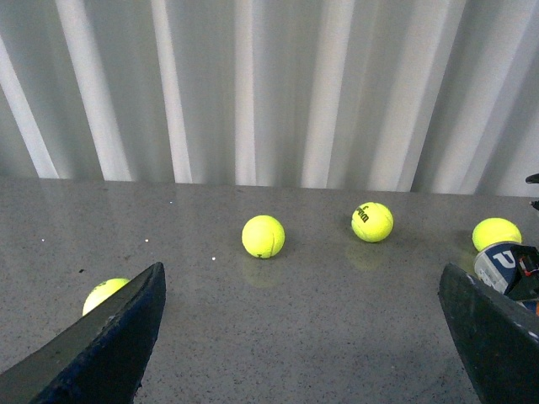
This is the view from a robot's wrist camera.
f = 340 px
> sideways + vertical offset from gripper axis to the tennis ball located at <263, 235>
17 millimetres left, 221 millimetres down
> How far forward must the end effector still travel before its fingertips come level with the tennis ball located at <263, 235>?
~341 millimetres
